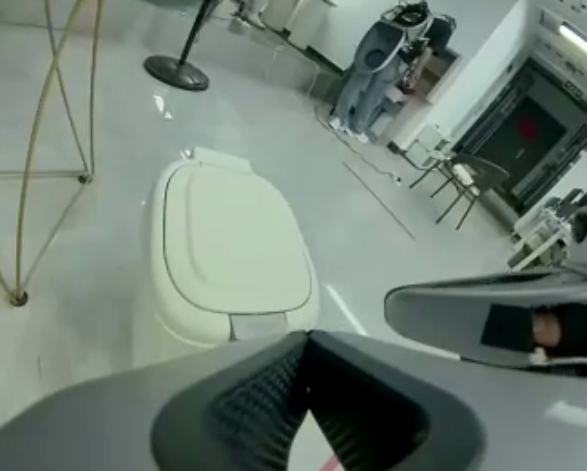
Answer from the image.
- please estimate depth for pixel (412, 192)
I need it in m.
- 2.268m
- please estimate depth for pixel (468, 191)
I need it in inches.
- 78.9in
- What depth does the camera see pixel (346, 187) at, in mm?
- 1612mm
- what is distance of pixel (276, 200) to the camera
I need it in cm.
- 43.2cm
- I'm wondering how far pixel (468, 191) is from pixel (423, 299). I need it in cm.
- 236.7cm
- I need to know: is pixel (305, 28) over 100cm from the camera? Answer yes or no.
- Yes
